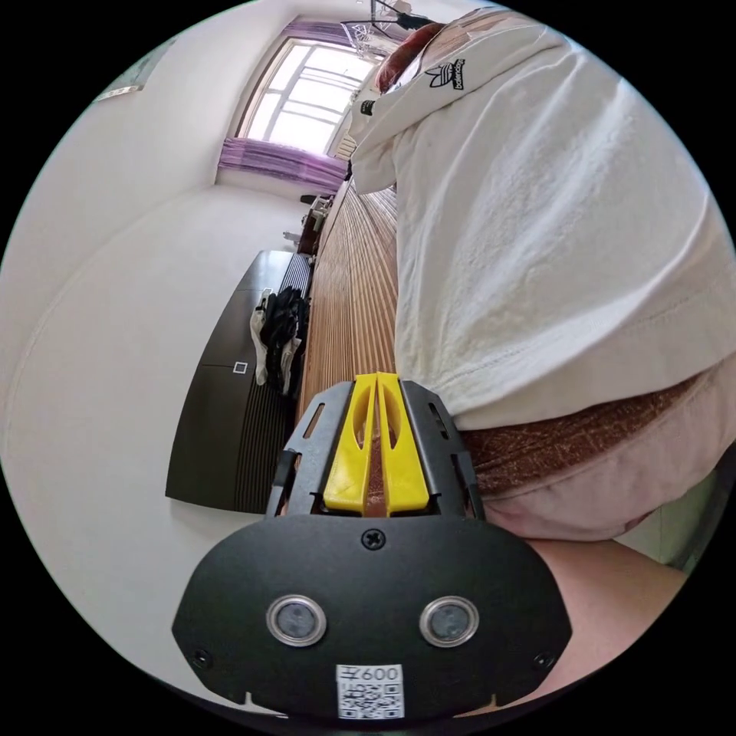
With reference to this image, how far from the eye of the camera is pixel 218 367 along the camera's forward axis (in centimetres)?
116.7

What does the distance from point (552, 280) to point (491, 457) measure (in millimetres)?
97

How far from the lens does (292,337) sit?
2.838 feet

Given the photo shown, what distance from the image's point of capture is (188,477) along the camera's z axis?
0.803 meters

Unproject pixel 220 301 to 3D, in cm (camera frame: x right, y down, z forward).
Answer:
(-126.1, -61.3, 149.8)

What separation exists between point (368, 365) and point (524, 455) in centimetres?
22.1

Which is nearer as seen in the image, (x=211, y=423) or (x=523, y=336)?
(x=523, y=336)

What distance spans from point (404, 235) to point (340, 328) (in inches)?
9.67

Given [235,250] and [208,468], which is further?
[235,250]

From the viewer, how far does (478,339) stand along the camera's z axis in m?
0.121

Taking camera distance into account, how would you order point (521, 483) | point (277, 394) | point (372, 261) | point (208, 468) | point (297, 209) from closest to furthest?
point (521, 483)
point (372, 261)
point (208, 468)
point (277, 394)
point (297, 209)

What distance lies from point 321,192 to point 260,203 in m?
1.129

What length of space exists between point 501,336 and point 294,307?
103.0 centimetres

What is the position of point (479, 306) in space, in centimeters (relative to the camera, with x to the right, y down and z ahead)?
(6.9, -4.4, 12.3)

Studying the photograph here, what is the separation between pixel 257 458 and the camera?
0.986 meters

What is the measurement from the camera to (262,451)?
39.84 inches

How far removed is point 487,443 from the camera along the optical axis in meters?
0.107

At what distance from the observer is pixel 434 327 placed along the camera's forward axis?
6.49 inches

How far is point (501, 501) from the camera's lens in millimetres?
95

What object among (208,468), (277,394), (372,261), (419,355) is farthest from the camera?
(277,394)

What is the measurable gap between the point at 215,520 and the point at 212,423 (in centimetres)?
51.4

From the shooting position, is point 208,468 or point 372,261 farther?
point 208,468

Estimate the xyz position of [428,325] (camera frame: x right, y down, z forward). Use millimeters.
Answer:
(47, -41, 171)
